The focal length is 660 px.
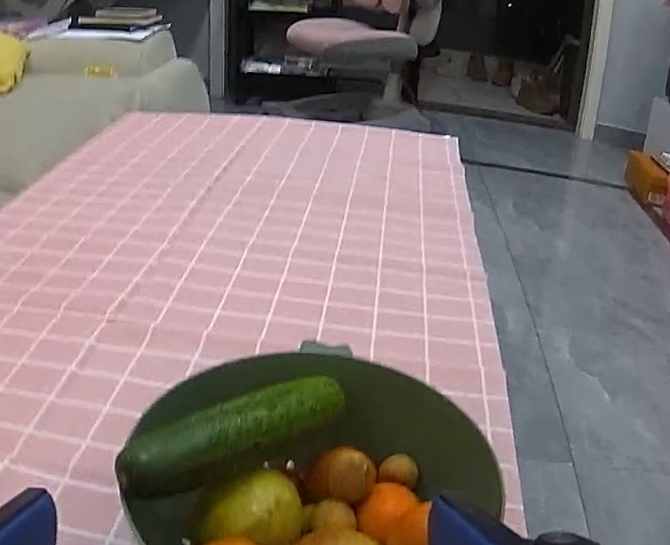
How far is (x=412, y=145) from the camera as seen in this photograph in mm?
1113

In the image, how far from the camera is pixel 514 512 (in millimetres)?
410

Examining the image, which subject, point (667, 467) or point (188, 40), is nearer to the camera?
point (667, 467)

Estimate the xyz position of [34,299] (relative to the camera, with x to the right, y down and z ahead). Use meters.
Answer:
(-0.284, 0.022, 0.587)

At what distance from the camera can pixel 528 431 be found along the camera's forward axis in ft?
3.657

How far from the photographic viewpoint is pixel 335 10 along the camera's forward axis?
2.763m

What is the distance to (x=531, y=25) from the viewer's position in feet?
11.624

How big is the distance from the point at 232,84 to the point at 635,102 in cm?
186.3

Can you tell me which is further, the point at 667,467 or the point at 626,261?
the point at 626,261

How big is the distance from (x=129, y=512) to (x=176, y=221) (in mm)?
516

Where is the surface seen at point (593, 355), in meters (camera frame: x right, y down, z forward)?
(0.555, 0.164, 1.342)

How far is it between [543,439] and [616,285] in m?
0.718

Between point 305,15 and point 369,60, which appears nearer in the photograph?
point 369,60

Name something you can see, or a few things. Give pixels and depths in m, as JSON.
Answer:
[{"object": "green-yellow fruit", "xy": [252, 508], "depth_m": 0.319}, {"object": "floor", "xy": [655, 364], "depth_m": 1.333}, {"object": "long cucumber", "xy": [233, 436], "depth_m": 0.317}]

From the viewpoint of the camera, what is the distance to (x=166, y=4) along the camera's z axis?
271.1cm

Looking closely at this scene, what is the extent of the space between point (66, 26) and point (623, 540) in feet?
5.972

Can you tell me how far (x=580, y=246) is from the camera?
6.054 ft

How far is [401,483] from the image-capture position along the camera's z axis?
1.252 feet
